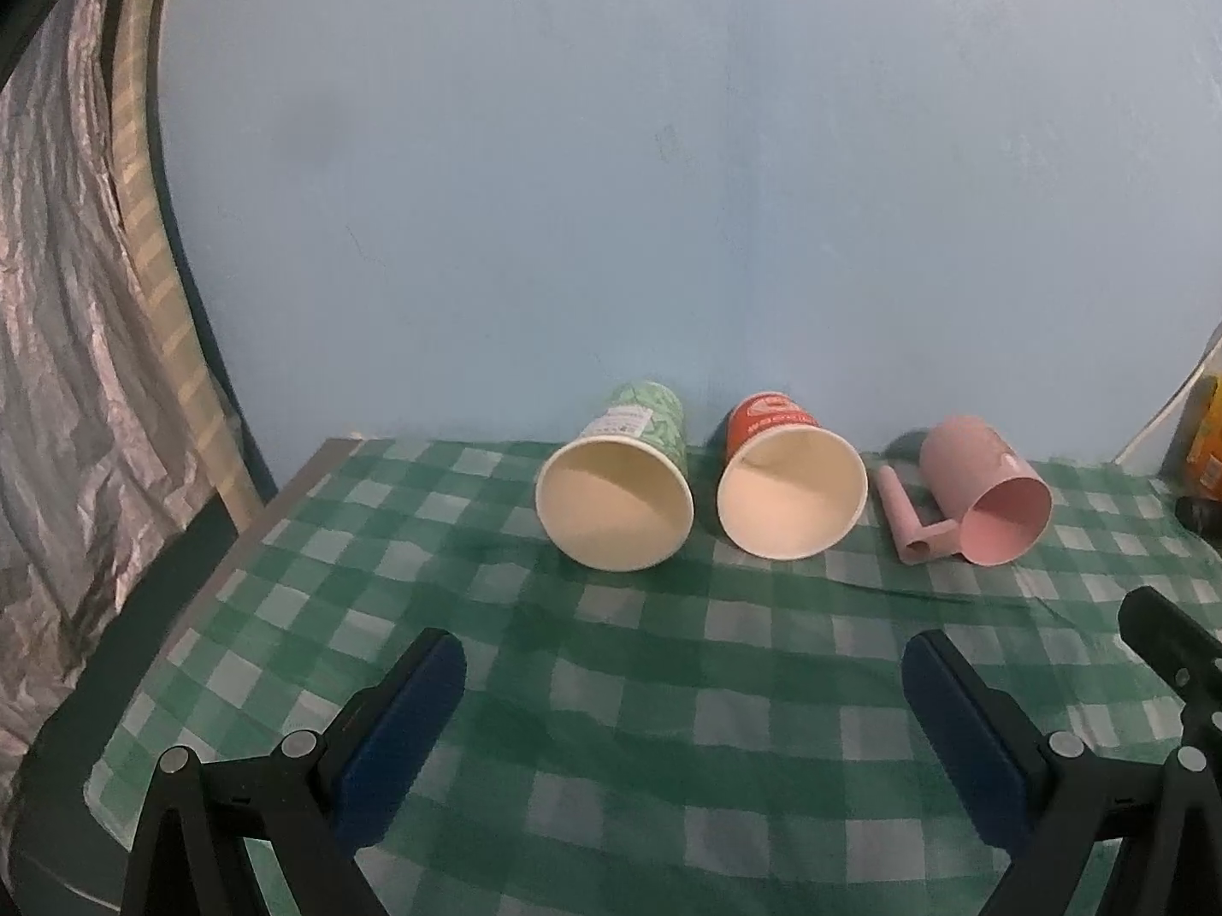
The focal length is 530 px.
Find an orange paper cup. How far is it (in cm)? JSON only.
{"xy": [795, 486], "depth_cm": 36.5}
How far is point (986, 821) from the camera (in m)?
0.06
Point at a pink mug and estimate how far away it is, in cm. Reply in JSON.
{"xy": [1005, 517], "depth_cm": 33.4}
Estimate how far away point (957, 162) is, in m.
0.29
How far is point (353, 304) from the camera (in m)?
0.36
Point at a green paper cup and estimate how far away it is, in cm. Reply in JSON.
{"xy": [615, 501], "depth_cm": 31.6}
